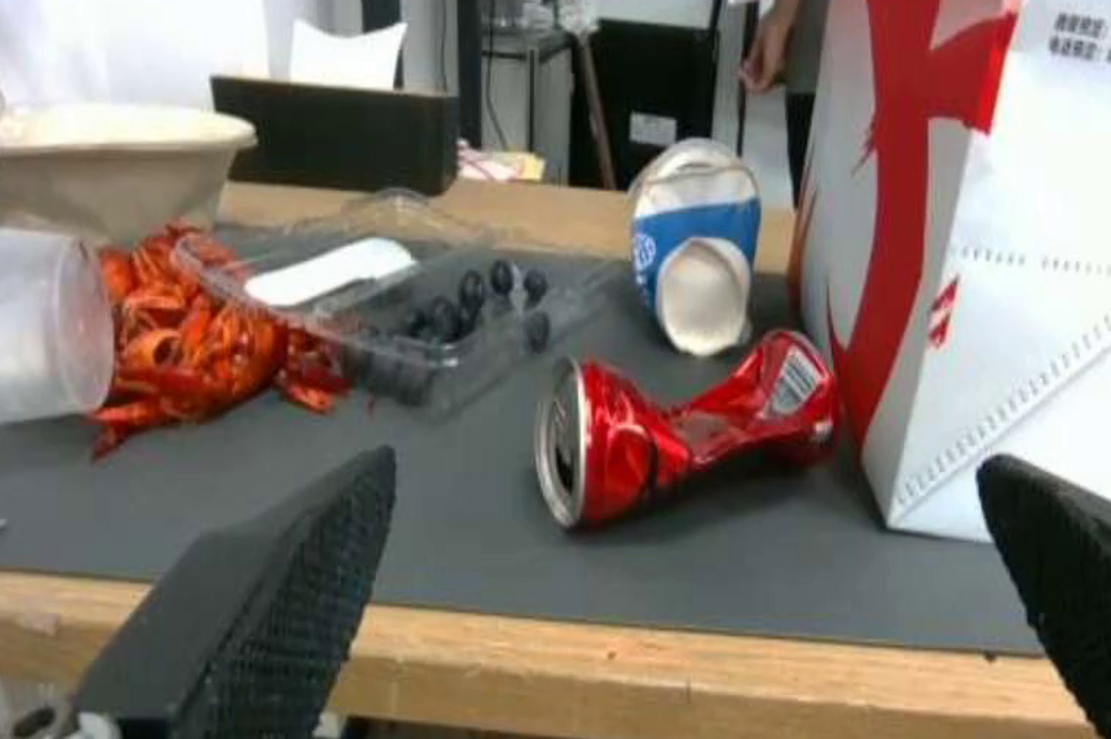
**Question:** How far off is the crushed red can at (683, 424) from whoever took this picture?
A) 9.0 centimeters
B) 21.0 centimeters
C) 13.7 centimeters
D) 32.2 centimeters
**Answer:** D

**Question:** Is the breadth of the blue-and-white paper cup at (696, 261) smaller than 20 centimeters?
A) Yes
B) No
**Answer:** A

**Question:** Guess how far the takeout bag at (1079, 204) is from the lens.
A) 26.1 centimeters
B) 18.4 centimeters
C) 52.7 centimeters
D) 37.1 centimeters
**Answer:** A

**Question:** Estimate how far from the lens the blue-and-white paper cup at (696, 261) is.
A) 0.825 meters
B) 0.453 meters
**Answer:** B

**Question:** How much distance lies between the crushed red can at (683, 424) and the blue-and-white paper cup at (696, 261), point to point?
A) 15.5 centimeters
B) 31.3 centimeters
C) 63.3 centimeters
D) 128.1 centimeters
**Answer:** A

